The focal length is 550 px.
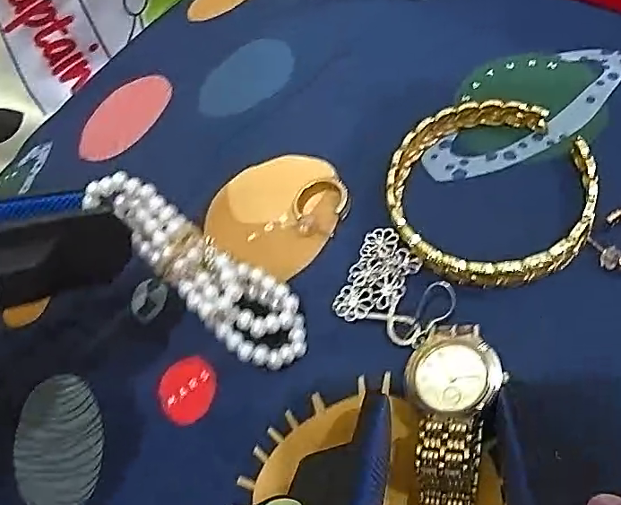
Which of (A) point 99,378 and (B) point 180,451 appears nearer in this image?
(B) point 180,451

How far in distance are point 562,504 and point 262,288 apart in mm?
90

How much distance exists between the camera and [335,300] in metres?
0.150

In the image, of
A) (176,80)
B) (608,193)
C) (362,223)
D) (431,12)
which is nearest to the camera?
(608,193)

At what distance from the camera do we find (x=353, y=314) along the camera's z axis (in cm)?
14.6

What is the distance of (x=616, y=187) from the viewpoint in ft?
0.436

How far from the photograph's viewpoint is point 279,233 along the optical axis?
0.169 metres

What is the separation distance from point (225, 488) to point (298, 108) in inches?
4.97

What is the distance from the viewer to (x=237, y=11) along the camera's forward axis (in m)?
0.247

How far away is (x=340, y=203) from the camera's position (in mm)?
164

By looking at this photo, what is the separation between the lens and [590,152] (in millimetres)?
134

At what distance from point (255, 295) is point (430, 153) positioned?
0.067 meters

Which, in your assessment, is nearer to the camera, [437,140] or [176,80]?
[437,140]

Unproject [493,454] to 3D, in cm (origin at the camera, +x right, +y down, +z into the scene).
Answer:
(4.0, 4.6, 11.5)

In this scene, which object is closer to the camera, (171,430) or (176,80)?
(171,430)

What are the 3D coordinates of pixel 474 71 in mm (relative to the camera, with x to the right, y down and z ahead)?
(52, -61, 172)

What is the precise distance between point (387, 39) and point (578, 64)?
0.071 meters

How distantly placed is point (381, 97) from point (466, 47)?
1.39 inches

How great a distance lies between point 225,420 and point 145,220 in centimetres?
5.6

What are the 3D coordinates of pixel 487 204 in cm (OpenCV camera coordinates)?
(4.8, -1.3, 14.6)

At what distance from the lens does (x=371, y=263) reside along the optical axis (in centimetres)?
15.1

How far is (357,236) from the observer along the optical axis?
0.515ft

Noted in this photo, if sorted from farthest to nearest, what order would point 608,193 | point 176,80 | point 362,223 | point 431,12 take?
point 176,80
point 431,12
point 362,223
point 608,193
